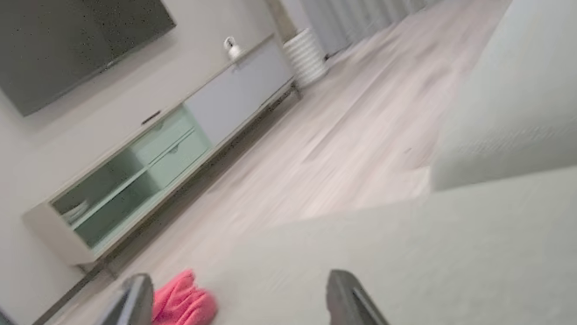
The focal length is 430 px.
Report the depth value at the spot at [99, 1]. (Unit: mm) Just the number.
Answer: 2645
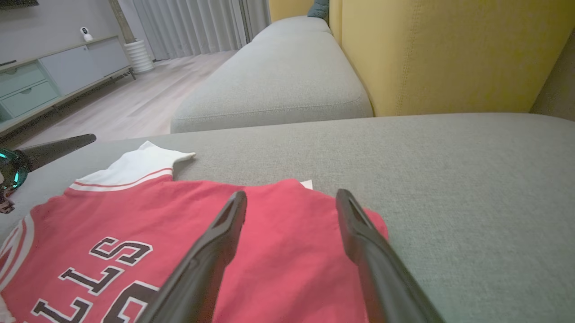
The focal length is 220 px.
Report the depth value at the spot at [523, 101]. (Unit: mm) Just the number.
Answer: 432
